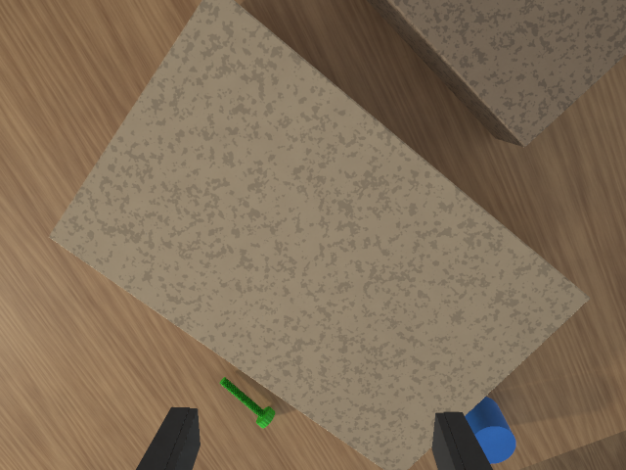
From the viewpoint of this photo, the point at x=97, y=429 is 36.3cm away.
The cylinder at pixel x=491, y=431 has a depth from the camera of 31.3cm.
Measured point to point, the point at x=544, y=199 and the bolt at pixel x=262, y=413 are 23.7cm apart.
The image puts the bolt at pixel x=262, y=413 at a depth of 34.4cm.
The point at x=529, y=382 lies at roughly 33.9cm from the camera.
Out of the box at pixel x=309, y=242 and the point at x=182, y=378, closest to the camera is the box at pixel x=309, y=242.
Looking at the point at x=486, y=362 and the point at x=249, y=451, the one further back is the point at x=249, y=451.
